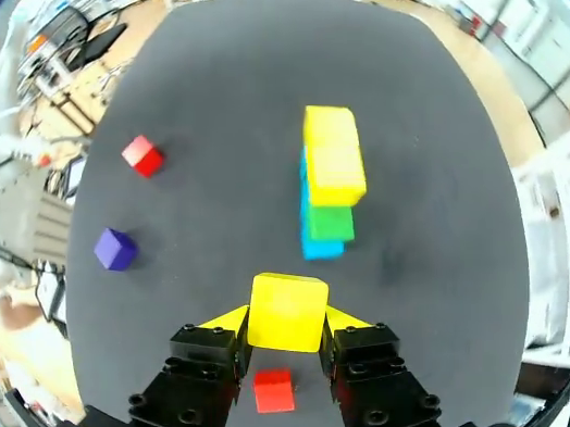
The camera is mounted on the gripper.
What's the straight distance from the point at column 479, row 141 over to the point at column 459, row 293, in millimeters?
Somewhere around 240 mm.
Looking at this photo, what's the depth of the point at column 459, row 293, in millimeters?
That's 191 mm.
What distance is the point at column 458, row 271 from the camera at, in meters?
Depth: 0.199 m.
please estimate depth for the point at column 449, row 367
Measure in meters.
0.166 m, roughly.
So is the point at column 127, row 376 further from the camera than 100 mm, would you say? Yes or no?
yes
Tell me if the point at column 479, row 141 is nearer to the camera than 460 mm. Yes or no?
yes
